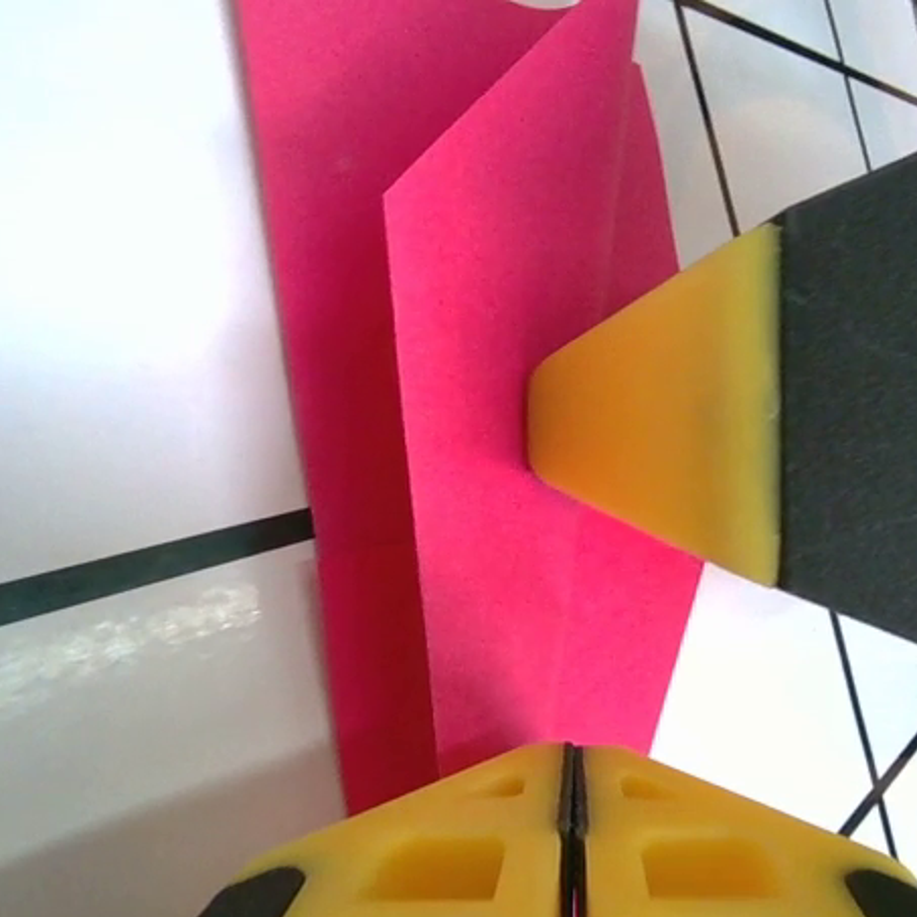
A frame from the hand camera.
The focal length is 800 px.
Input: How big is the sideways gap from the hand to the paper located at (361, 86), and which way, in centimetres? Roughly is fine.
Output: Left by 3 centimeters
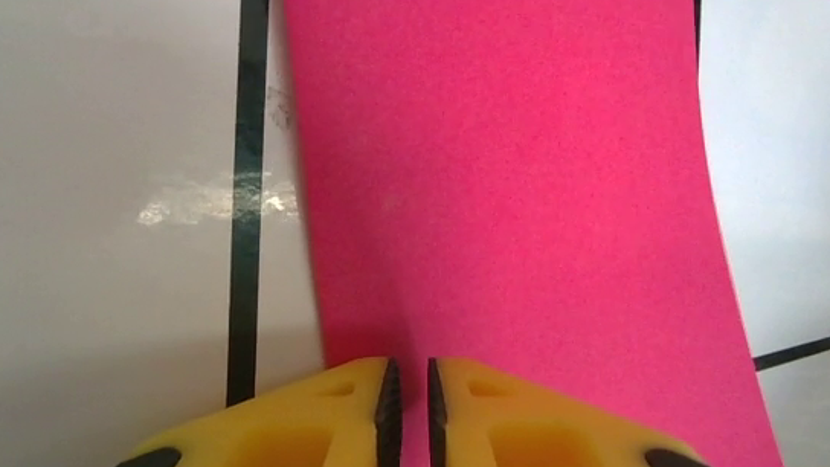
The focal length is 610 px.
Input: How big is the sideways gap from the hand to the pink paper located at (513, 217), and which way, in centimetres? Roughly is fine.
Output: Right by 2 centimeters
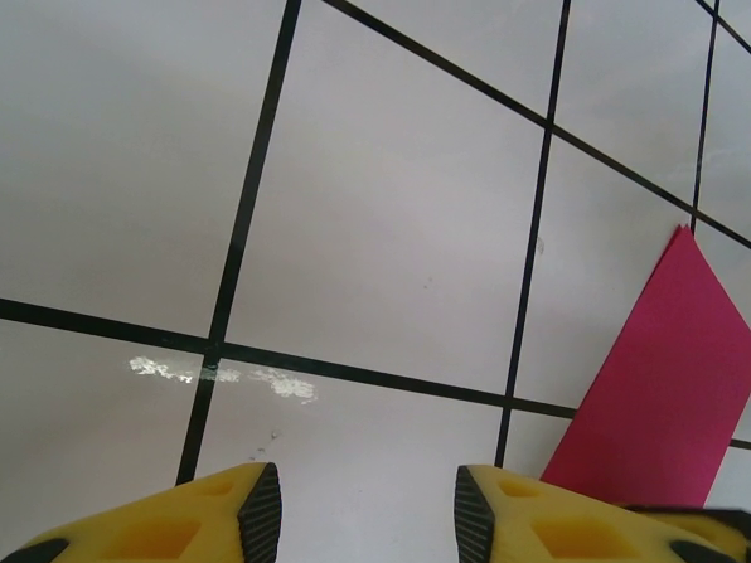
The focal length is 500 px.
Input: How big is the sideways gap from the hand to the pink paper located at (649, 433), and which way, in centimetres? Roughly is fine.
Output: Right by 12 centimeters
